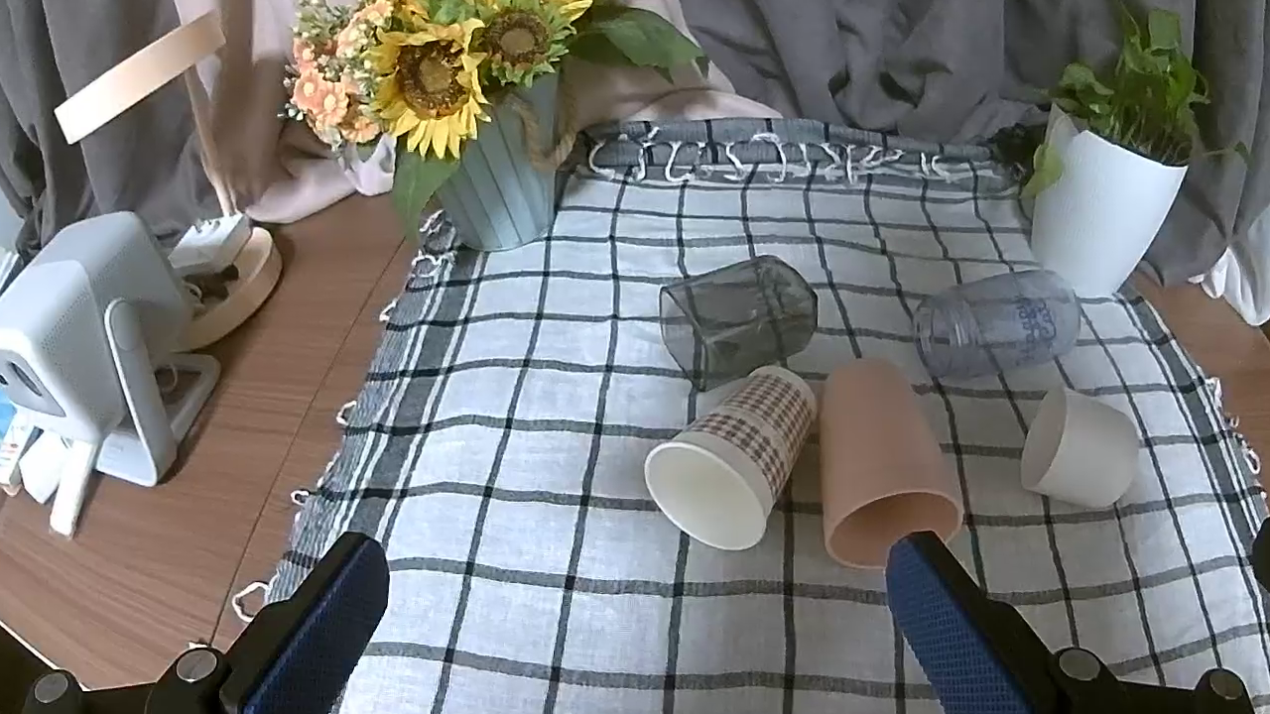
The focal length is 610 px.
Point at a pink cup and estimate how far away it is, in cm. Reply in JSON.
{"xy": [889, 485], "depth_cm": 26.9}
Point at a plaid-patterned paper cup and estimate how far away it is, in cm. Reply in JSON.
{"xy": [718, 476], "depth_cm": 29.5}
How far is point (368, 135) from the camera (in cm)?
36.9
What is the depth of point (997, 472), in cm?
34.2
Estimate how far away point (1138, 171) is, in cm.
34.3
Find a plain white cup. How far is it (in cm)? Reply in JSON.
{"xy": [1081, 444], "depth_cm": 28.3}
